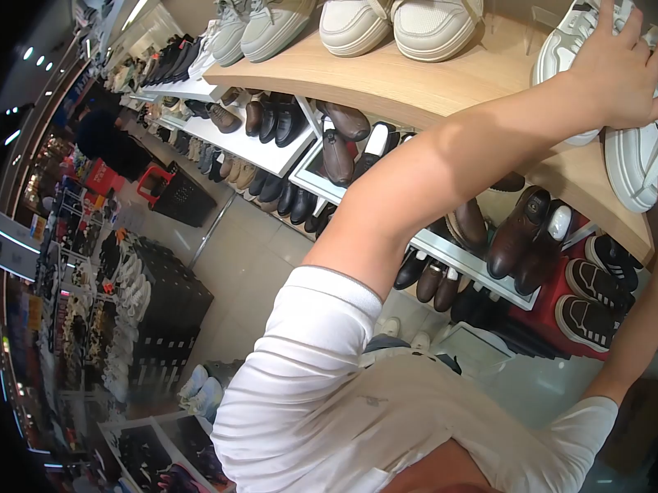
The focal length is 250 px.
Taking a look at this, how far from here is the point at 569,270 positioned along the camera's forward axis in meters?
0.42

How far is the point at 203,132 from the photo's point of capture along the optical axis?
42.82 inches

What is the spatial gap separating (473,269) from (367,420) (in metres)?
0.53

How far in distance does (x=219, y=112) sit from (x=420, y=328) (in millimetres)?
1516

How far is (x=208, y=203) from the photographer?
1806 millimetres

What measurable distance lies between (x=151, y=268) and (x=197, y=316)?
52.8cm

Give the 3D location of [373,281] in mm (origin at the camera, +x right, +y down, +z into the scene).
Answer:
(33, 26, 186)

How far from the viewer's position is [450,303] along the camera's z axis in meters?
1.02

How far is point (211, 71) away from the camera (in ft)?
1.30

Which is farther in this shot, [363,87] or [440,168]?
[363,87]

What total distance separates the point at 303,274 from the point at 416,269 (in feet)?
3.32

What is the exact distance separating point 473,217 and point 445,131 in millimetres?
497

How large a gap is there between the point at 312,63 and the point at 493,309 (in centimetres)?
111.1

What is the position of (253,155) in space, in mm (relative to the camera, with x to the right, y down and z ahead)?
(-307, -360, 935)

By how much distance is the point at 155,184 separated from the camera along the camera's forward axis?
169.8 centimetres

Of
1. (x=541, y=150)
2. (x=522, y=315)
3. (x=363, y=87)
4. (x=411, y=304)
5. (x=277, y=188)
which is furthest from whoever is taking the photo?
(x=411, y=304)

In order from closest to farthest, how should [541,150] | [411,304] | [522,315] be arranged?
[541,150]
[522,315]
[411,304]

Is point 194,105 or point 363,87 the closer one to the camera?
point 363,87

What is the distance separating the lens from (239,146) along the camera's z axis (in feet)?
3.20

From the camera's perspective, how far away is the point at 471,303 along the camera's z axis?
98.6cm

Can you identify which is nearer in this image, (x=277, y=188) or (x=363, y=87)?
(x=363, y=87)

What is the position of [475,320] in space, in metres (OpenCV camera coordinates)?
(0.637, 0.332, 0.952)

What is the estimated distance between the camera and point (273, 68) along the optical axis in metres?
0.31
